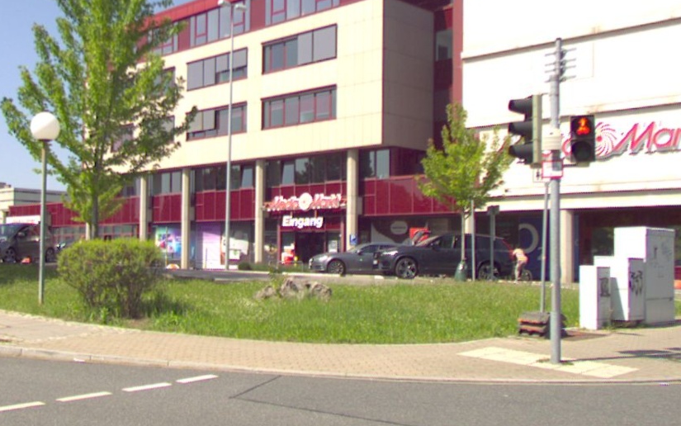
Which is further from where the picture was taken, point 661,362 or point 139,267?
point 139,267

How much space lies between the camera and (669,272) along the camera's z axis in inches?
619

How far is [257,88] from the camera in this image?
53.2m

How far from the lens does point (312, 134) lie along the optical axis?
5012 centimetres

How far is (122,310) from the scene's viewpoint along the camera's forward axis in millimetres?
12894

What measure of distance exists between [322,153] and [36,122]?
33825 millimetres

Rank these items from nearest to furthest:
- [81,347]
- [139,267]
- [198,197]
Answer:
1. [81,347]
2. [139,267]
3. [198,197]

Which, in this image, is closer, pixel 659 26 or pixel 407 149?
pixel 659 26

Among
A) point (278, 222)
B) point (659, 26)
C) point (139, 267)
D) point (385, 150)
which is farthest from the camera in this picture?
point (278, 222)

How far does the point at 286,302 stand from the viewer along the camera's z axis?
1389cm

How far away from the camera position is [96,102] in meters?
15.9

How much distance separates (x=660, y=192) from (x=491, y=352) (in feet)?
97.9

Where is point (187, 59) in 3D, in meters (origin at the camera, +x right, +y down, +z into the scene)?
(-10.78, -10.63, 57.69)

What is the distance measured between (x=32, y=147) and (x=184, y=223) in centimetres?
4256

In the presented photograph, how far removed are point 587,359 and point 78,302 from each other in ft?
27.2

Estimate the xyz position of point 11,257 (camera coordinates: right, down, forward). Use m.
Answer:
(-11.54, 1.54, 27.51)

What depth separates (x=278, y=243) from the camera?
53.1 m

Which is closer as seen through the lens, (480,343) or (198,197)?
(480,343)

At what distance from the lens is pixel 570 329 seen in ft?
43.7

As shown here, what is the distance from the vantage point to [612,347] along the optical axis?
11.7 meters

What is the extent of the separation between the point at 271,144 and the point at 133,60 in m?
35.1

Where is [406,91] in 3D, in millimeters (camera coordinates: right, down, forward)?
(3616, -6799, 48922)

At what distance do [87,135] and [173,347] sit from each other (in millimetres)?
8496
